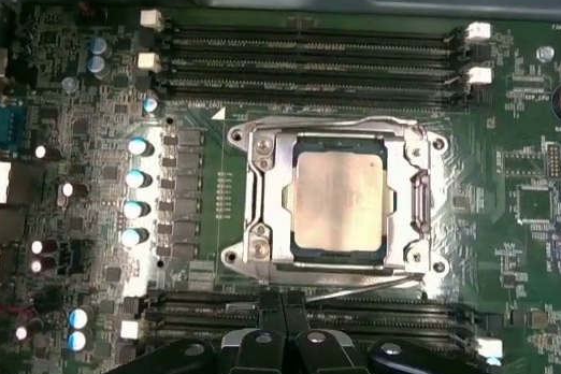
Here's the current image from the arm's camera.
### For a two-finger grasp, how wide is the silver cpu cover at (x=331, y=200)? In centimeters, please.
8.2 cm

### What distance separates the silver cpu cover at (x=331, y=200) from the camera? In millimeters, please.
189 mm

